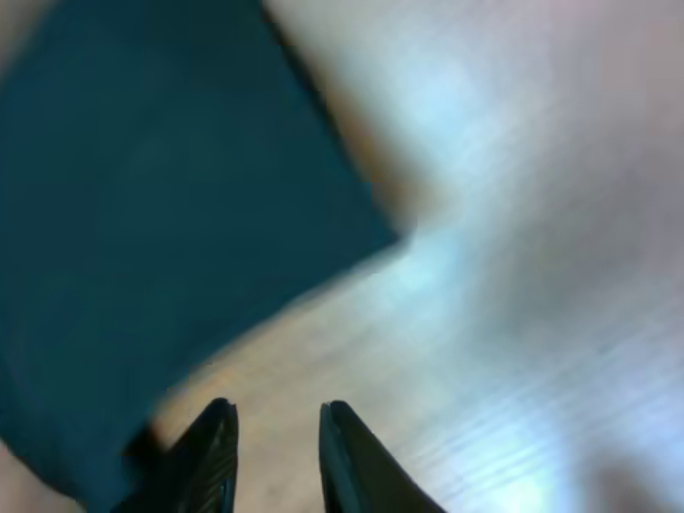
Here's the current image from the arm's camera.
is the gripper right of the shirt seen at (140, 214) Yes.
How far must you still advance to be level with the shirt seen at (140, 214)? 36.1 centimeters.
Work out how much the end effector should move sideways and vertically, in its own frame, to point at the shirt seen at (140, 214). Left: 13.8 centimeters / down: 8.3 centimeters.
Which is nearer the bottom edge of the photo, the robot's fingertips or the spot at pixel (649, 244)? The robot's fingertips.
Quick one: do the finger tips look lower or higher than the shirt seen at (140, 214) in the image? Lower.
